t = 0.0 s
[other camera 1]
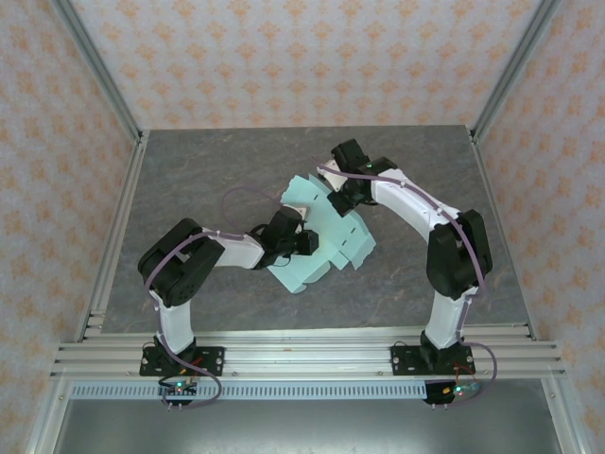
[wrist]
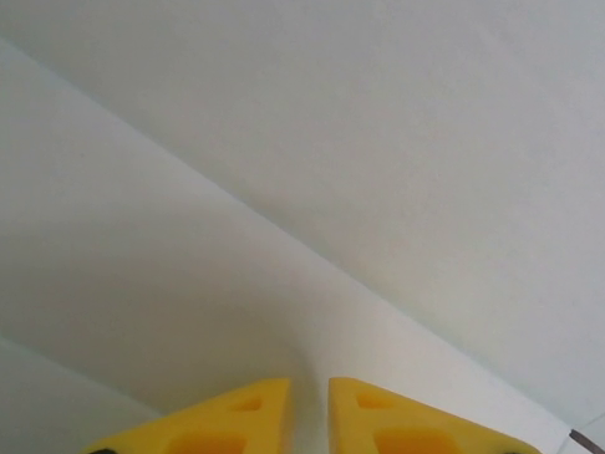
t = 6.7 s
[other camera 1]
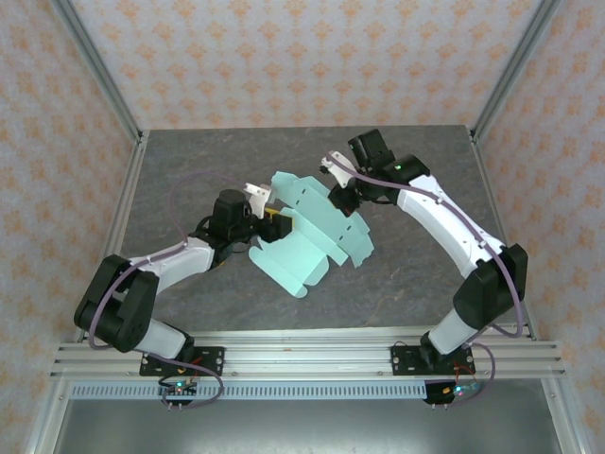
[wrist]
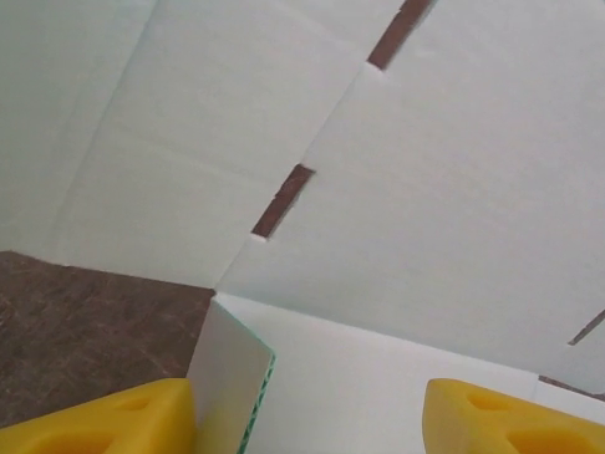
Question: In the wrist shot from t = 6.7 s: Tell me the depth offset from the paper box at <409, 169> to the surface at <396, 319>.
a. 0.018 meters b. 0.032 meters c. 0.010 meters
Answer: b

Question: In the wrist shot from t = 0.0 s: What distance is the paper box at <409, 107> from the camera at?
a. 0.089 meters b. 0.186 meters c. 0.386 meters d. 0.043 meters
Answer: a

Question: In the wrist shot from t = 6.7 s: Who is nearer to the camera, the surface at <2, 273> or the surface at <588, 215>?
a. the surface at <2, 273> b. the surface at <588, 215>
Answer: b

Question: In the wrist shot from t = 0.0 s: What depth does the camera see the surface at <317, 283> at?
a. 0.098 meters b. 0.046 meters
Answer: a

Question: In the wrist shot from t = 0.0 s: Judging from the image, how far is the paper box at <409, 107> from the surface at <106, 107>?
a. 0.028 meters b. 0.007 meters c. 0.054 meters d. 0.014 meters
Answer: c

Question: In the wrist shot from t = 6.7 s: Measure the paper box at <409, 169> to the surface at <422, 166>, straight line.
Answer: 0.003 meters.

